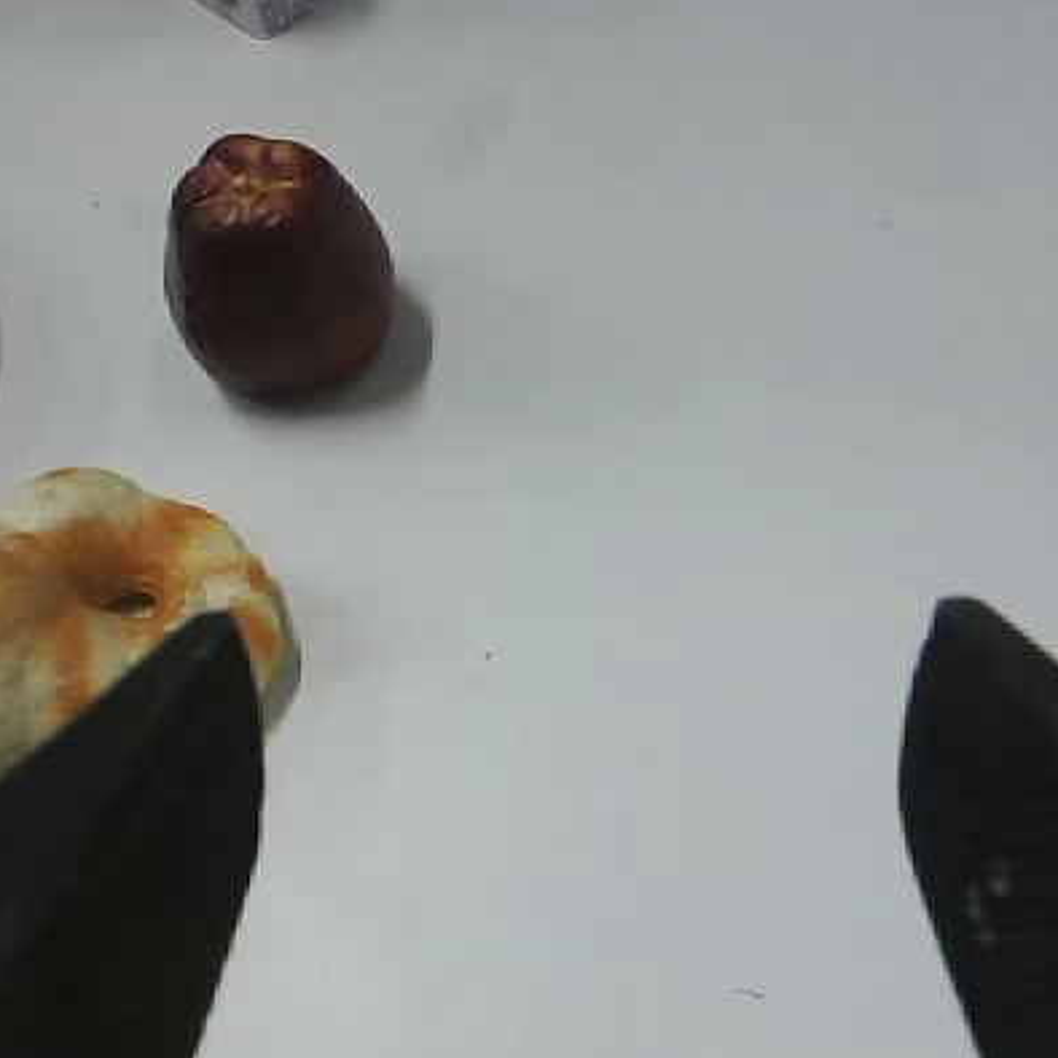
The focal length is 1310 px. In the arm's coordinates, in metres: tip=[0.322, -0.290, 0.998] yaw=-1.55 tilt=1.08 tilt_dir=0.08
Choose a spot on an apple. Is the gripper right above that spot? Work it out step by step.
Apple: pixel (280, 267)
Spot straight below the gripper: below the picture
Offset right in the picture ≈ -0.101 m
Offset up in the picture ≈ 0.221 m
Picture right, in the arm's axes = (cos(yaw), sin(yaw)) = (cos(-1.55), sin(-1.55)) = (0.021, -1.000)
Picture up, in the arm's axes = (-sin(yaw), cos(yaw)) = (1.000, 0.021)
Move = offset right × picture right + offset up × picture up = -0.101 × (0.021, -1.000) + 0.221 × (1.000, 0.021) = (0.219, 0.106) m
New position = tip + move = (0.322, -0.290) + (0.219, 0.106) = (0.541, -0.184) m
Distance to move = √(0.219² + 0.106²) = 0.243 m
Lined up (within 0.02 m)? 0.243 ≥ 0.02, so no
